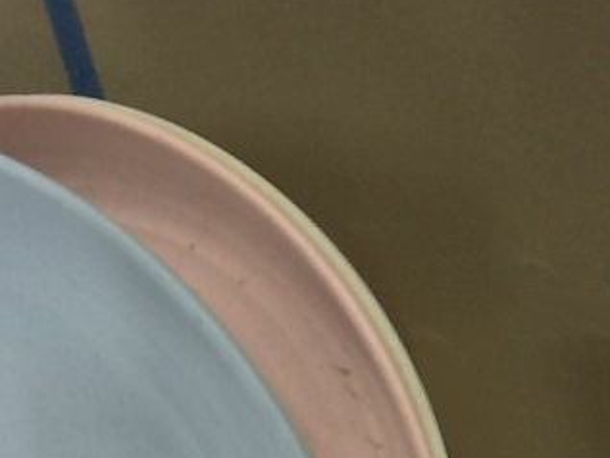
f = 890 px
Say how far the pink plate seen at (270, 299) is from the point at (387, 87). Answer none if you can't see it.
0.058 m
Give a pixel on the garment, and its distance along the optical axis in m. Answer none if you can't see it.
none
